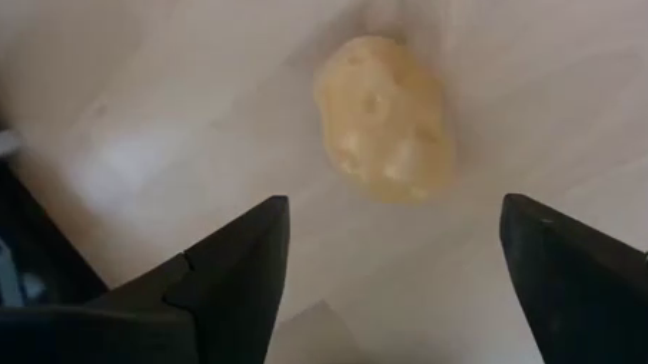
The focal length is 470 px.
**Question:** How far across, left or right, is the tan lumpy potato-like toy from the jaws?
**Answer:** 4mm to the right

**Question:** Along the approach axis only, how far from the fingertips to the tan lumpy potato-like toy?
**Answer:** 40mm

